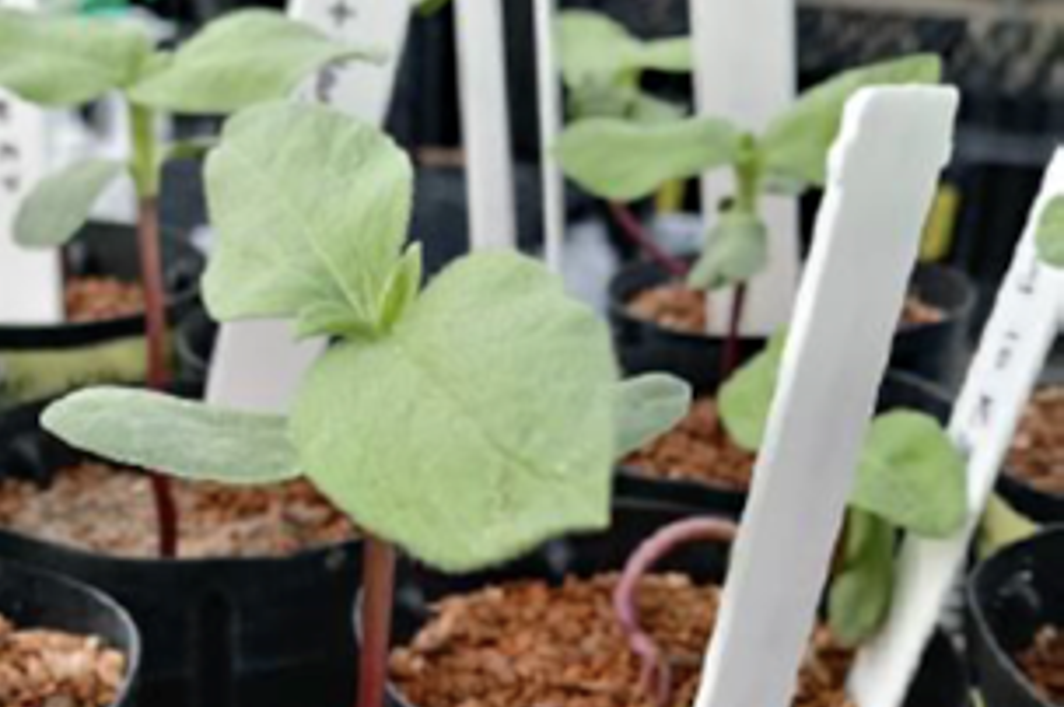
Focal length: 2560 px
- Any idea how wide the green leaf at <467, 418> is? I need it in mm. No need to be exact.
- 34 millimeters
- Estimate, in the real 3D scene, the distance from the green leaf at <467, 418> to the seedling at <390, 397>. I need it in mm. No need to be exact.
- 12 millimeters
